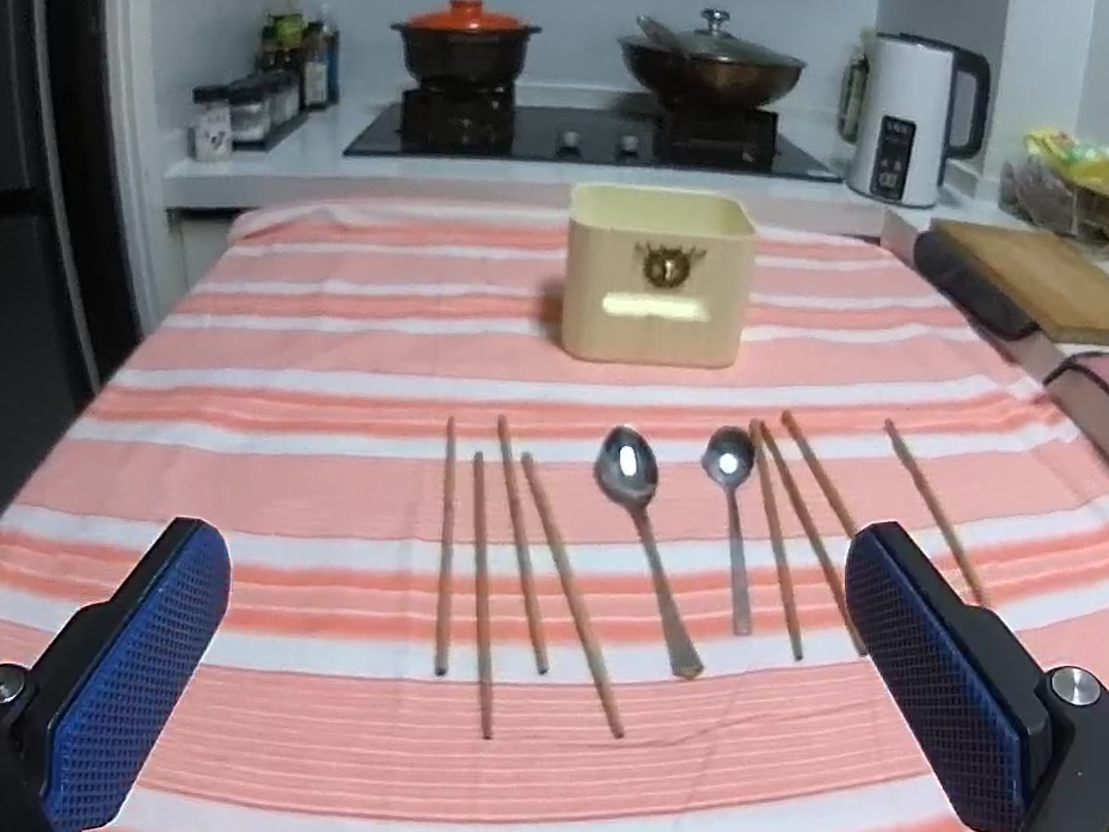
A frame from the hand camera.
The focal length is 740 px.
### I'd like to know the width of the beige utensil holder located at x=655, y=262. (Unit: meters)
0.158 meters

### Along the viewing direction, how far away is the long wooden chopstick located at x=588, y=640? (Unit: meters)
0.370 meters

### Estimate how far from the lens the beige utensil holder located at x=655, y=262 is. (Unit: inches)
23.8 inches

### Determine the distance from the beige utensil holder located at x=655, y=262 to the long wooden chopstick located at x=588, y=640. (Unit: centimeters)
32.9 centimeters

